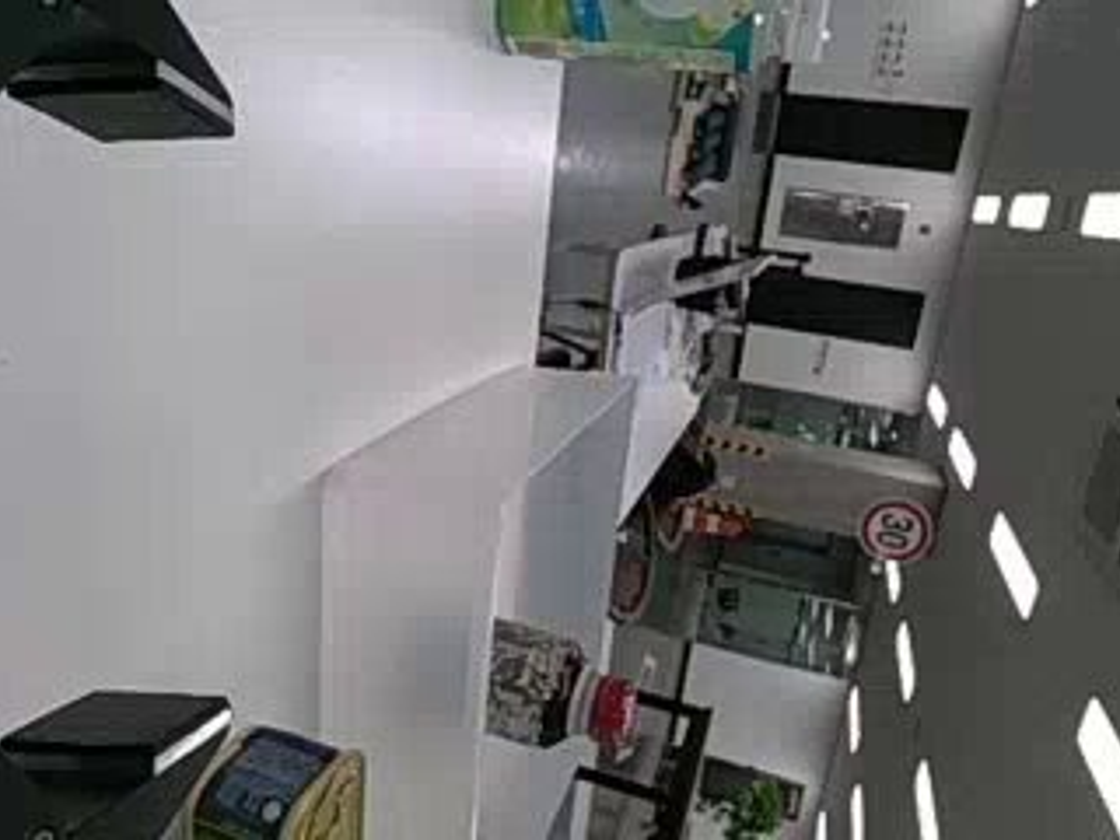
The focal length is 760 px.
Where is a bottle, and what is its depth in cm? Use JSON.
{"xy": [558, 701], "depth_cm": 42.0}
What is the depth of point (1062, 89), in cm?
672.3
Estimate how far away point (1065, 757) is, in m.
3.999
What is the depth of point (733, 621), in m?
12.880
